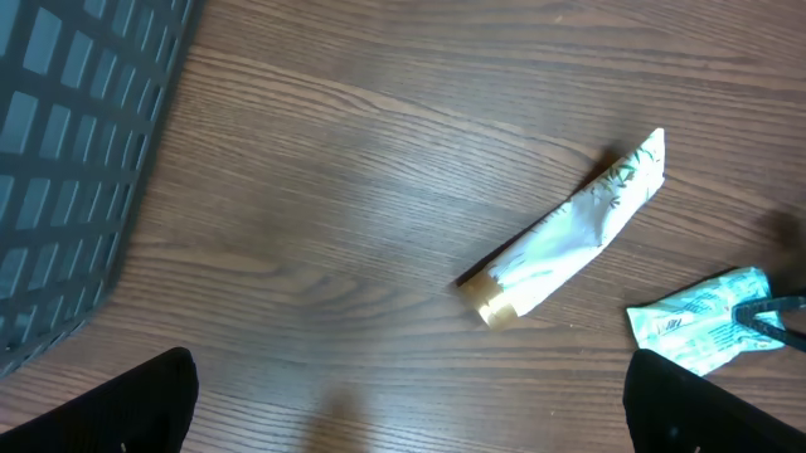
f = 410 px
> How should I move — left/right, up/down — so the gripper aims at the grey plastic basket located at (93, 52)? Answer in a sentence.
Centering the claw on the grey plastic basket means moving it 16.4 cm left and 6.2 cm up.
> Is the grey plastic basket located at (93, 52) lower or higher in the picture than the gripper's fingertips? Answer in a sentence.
The grey plastic basket located at (93, 52) is higher in the picture.
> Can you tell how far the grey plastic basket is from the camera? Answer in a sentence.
The grey plastic basket lies at roughly 21.4 cm from the camera.
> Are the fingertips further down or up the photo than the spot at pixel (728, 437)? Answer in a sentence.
The fingertips are further up in the photo.
